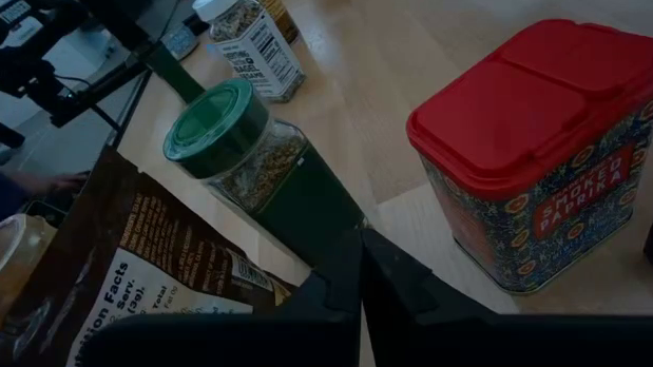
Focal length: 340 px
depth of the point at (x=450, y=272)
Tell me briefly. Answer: I'd estimate 6.4 inches.
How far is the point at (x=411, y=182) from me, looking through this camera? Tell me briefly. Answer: 8.1 inches.
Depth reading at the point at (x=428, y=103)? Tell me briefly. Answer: It's about 4.6 inches away.
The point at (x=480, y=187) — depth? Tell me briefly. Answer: Roughly 3.7 inches.
